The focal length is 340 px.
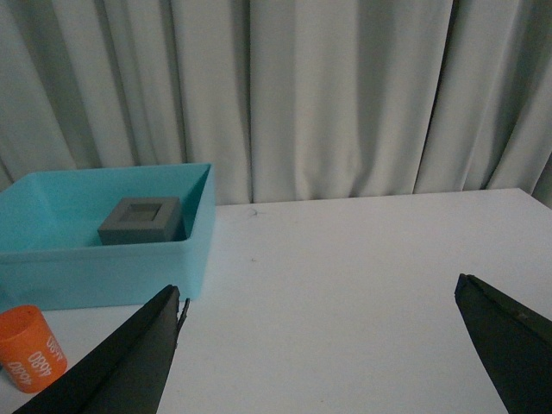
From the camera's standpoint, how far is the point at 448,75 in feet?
1.819

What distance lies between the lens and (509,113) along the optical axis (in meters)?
0.623

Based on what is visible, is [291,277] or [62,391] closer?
[62,391]

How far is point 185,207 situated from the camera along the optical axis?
0.635m

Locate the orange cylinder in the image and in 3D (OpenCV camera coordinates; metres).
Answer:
(34,350), at (-0.237, 0.136, 0.332)

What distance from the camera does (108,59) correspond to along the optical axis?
0.525m

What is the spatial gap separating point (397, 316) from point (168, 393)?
28.1cm

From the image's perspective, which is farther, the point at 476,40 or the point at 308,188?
the point at 308,188

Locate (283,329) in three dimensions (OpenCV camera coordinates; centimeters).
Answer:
(0.8, 14.4, 42.0)

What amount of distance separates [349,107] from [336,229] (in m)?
0.216

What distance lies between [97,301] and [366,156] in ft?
1.670

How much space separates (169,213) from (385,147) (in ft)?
1.305

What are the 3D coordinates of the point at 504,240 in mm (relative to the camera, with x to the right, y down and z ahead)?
(375, 48, 562)

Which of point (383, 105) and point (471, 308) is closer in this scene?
point (471, 308)

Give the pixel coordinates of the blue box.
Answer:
(103,259)

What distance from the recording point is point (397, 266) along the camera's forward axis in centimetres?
51.3

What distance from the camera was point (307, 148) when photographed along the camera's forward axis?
634 millimetres

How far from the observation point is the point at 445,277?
49.2 centimetres

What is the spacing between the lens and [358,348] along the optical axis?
392 millimetres
